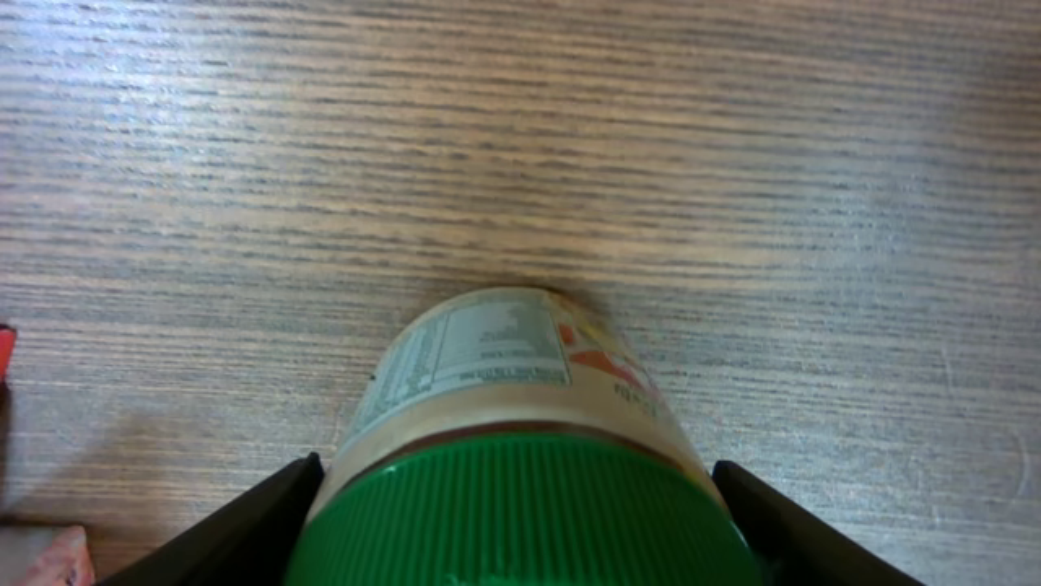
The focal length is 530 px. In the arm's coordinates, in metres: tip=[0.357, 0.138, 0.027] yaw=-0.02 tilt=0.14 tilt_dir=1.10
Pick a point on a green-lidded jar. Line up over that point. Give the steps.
Green-lidded jar: at (518, 477)
Where the gripper would land: (506, 387)
Offset right in the image ≈ -0.001 m
Offset up in the image ≈ 0.022 m, after correcting for the viewing angle (in raw pixels, the point is below the landing spot)
Image right, in the arm's axes = (cos(yaw), sin(yaw)) = (cos(-0.02), sin(-0.02)) = (1.000, -0.020)
Image up, in the arm's axes = (-sin(yaw), cos(yaw)) = (0.020, 1.000)
Move = offset right × image right + offset up × image up = -0.001 × (1.000, -0.020) + 0.022 × (0.020, 1.000) = (-0.001, 0.022) m
New position = tip + move = (0.357, 0.138) + (-0.001, 0.022) = (0.356, 0.160) m
Length of the move = √((-0.001)² + 0.022²) = 0.022 m
Lined up to begin with (within 0.02 m)? 0.022 ≥ 0.02, so no
